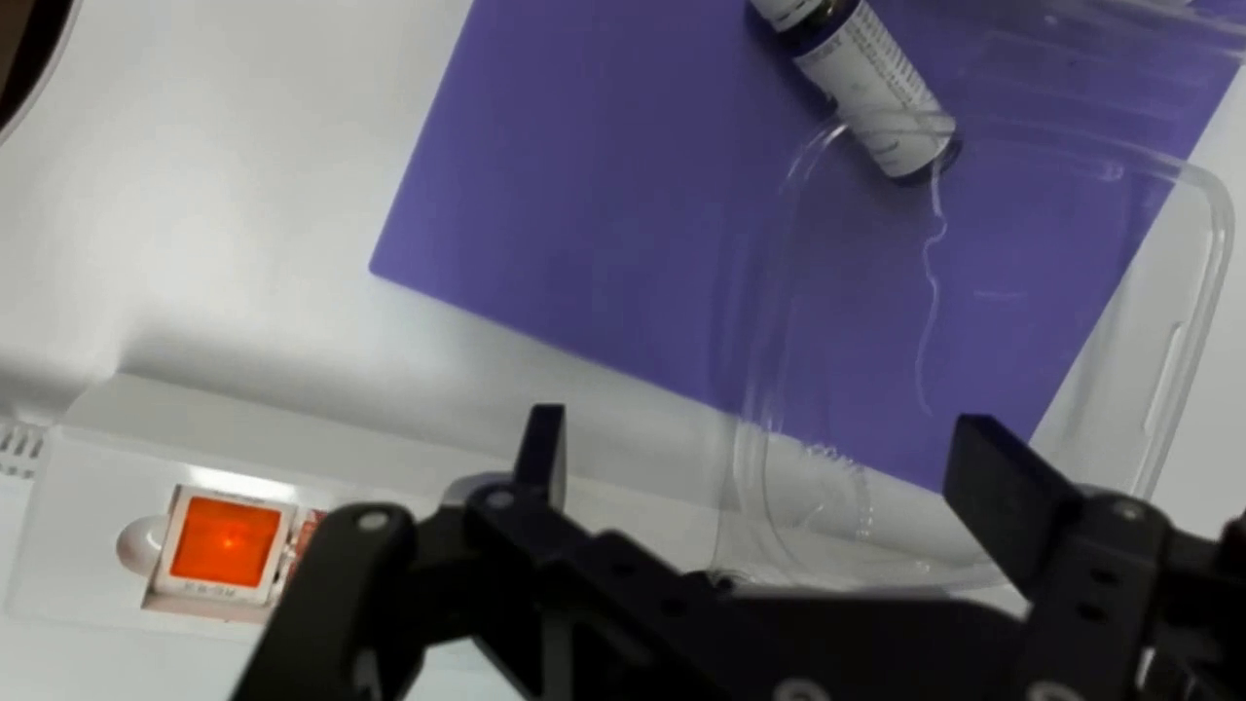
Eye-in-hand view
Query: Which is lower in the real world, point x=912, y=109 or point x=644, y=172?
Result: point x=644, y=172
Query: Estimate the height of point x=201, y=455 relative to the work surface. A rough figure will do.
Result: approx. 4 cm
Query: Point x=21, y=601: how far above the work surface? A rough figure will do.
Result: approx. 4 cm
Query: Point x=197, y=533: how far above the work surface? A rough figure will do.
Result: approx. 4 cm
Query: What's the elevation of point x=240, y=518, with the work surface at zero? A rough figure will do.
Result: approx. 4 cm
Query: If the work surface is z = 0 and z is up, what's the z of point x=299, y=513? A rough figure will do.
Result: approx. 3 cm
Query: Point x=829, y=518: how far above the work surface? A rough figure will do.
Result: approx. 0 cm
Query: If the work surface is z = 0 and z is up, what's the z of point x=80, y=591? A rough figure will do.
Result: approx. 4 cm
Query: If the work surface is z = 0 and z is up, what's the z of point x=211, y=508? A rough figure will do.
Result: approx. 4 cm
